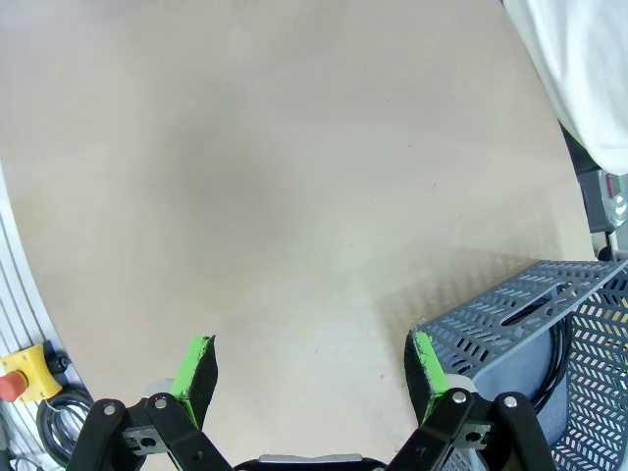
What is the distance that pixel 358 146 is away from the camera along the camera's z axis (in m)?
0.306

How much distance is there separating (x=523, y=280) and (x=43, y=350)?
0.607m

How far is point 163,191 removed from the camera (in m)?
0.284

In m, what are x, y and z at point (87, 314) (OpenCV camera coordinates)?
(-0.211, 0.065, 0.279)

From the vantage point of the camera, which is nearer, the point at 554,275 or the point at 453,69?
the point at 554,275

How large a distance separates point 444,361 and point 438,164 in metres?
0.182

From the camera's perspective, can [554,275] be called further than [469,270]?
No

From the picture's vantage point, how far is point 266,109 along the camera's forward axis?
0.961ft

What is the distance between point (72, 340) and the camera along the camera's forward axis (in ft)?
0.909

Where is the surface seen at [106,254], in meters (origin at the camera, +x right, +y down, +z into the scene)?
(-0.186, 0.009, 0.279)

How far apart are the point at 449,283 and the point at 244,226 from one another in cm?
20.0

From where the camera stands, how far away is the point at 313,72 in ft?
0.973

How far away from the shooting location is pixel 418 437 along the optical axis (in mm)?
76

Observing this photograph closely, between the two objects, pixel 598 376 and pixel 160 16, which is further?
pixel 598 376

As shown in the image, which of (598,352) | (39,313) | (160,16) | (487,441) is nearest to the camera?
(487,441)

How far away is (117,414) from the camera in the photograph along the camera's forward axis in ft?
0.261

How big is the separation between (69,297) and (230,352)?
164 millimetres

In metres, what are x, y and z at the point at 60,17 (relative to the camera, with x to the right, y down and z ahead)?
(-0.275, -0.246, 0.251)

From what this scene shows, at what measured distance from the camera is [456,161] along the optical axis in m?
0.321

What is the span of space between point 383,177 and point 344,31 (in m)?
0.148

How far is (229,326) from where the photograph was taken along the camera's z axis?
0.299 meters

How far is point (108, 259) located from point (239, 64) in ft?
0.693

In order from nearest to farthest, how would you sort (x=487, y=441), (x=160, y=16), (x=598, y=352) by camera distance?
1. (x=487, y=441)
2. (x=160, y=16)
3. (x=598, y=352)
